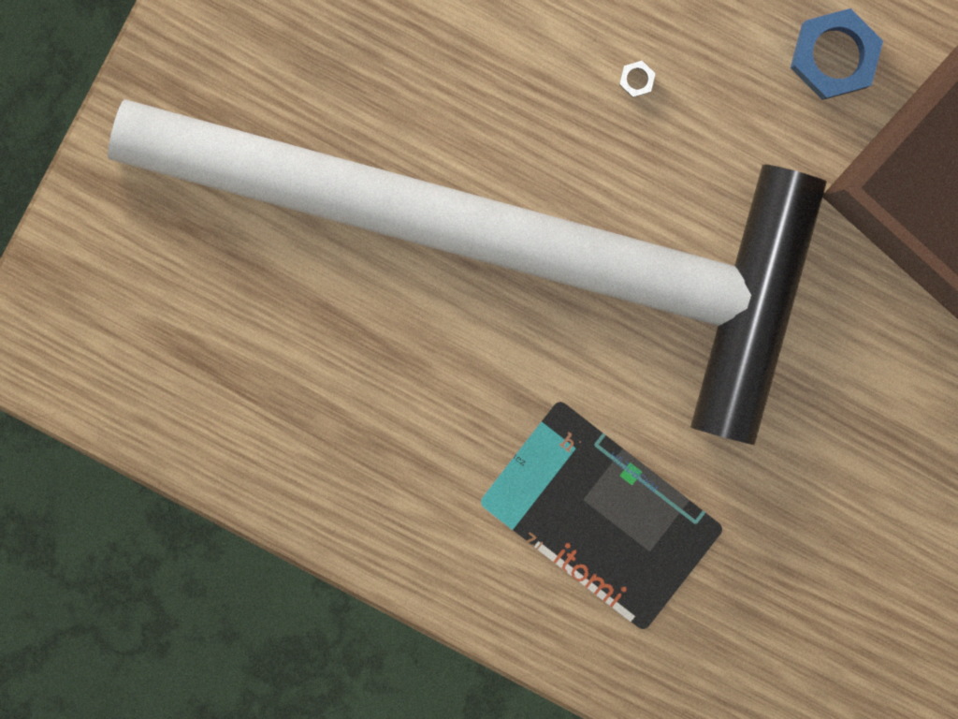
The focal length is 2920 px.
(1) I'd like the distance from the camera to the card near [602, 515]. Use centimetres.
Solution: roughly 119.3 cm
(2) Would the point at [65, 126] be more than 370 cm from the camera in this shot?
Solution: nope
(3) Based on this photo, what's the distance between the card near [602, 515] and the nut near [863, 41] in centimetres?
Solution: roughly 21.8 cm
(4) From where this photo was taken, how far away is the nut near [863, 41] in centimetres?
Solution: roughly 117.3 cm
